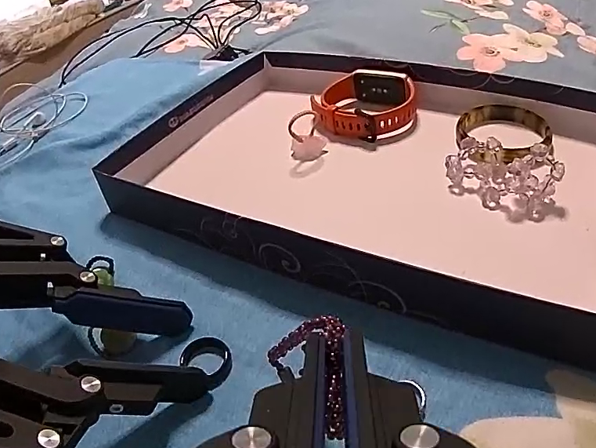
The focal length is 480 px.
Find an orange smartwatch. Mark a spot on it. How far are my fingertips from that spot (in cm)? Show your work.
Where the fingertips would meet: at (333, 361), depth ≈ 12.9 cm
Orange smartwatch: at (381, 93), depth ≈ 33.3 cm
Ahead = object depth - fingertip depth = 33.3 - 12.9 = 20.4 cm
Right of the fingertips ≈ 3.6 cm
Down from the fingertips ≈ -13.2 cm
Straight-line distance = √(ahead² + right² + down²) = √(20.4² + 3.6² + (-13.2)²) = 24.6 cm
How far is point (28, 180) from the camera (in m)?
0.338
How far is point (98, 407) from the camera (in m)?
0.142
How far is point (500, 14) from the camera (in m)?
0.615
